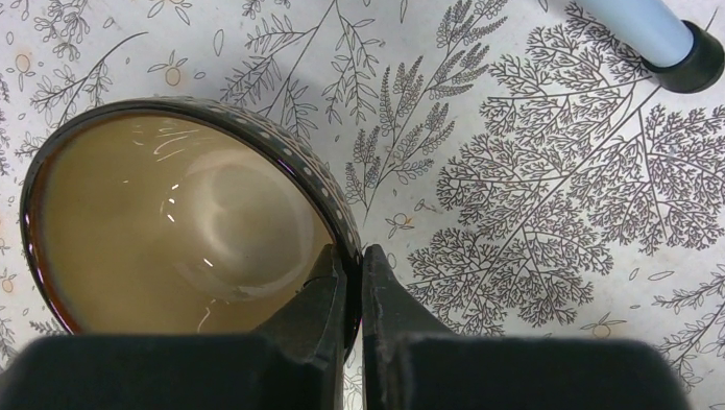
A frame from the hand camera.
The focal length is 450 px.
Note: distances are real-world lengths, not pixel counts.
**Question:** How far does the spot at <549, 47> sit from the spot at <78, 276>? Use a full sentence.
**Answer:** The estimated distance from the spot at <549, 47> to the spot at <78, 276> is 19.3 centimetres.

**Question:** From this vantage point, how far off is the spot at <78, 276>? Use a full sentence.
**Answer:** In this image, the depth of the spot at <78, 276> is roughly 15.8 centimetres.

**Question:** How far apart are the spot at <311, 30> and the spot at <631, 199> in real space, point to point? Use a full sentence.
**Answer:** The spot at <311, 30> and the spot at <631, 199> sit about 14.7 centimetres from each other.

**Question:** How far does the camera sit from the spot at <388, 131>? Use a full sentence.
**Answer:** The camera depth at the spot at <388, 131> is 19.4 centimetres.

